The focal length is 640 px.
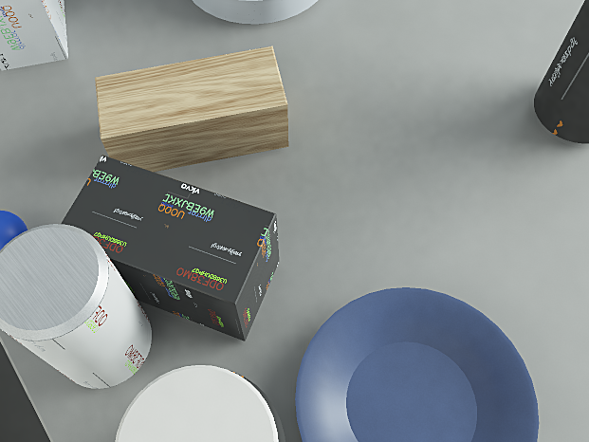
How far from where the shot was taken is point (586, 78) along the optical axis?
1.476 feet

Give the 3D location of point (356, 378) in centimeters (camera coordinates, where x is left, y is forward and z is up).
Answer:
(-4.1, 42.5, -10.5)

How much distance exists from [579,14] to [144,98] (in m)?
0.307

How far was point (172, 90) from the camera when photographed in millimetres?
466

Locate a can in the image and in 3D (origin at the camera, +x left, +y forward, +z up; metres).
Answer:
[68,305], at (0.116, 0.324, -0.043)

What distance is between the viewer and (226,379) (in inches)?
12.99

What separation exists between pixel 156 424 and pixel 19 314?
0.293 ft

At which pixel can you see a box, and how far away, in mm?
(180, 244), 389 mm

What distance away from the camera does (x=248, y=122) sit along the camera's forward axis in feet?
1.544

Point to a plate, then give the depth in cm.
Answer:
(414, 385), 42.3 cm

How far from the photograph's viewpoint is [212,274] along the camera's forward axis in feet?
1.248

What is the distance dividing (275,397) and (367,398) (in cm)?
6.0

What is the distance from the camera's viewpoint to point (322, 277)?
462mm

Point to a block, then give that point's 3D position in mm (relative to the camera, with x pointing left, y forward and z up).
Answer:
[193, 110], at (72, 458, 79)

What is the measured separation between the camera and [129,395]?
424 mm

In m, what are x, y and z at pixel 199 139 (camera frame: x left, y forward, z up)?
(0.071, 0.476, 0.060)

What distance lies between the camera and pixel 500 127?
0.519 meters

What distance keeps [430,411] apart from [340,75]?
0.281m
